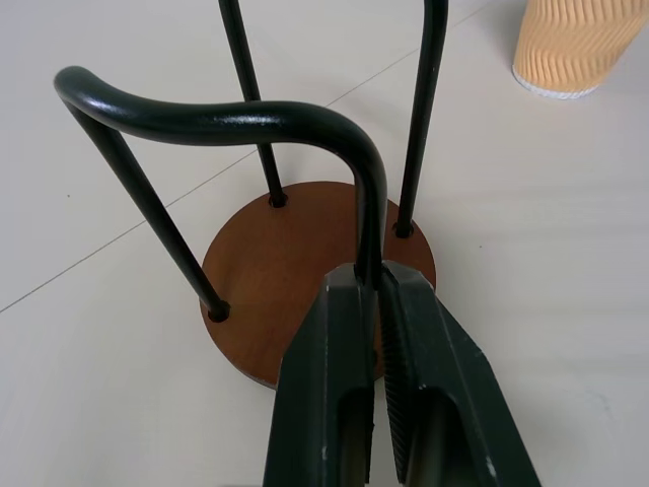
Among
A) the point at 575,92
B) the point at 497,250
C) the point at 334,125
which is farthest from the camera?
the point at 575,92

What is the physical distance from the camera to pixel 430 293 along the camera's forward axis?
0.248ft

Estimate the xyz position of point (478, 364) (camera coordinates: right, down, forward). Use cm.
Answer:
(2.5, 1.9, 6.4)

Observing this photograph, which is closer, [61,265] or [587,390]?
[587,390]

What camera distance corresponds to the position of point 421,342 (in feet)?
0.218

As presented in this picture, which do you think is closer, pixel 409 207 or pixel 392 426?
pixel 392 426

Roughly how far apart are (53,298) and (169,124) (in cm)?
19.3

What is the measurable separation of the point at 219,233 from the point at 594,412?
170mm

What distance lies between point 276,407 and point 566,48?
9.92 inches

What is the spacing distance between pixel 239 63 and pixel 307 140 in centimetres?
8.6

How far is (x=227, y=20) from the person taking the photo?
0.396ft

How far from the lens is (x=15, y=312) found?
0.673 ft

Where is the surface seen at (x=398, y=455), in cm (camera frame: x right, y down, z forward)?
(1.3, 3.8, 7.1)

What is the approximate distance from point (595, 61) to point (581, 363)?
173 millimetres

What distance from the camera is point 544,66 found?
0.766ft

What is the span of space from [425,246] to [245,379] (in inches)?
3.69

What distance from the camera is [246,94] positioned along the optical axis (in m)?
0.140

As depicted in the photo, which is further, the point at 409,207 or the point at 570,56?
the point at 570,56

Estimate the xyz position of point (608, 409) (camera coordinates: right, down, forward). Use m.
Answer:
(0.109, 0.063, 0.152)

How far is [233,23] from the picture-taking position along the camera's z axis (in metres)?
0.121

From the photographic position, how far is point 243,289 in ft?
0.537

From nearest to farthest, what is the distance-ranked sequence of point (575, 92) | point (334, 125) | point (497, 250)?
point (334, 125)
point (497, 250)
point (575, 92)

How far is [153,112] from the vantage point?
0.062 m
